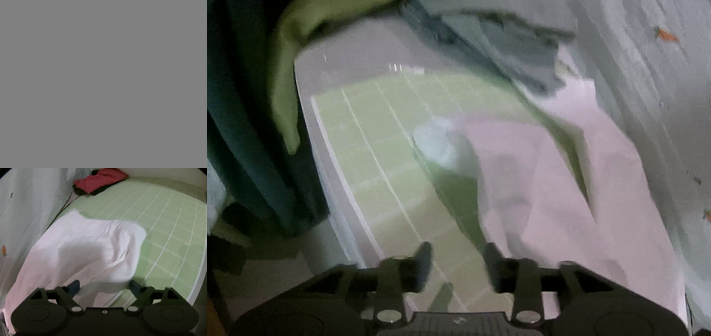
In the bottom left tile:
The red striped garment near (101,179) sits 17.3in from the camera.
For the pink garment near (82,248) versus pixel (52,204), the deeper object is pixel (52,204).
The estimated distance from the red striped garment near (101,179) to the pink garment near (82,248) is 19.8in.
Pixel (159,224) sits 7.4in from the camera.
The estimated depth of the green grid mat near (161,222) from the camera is 7.4in.
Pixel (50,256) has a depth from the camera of 11.3in.
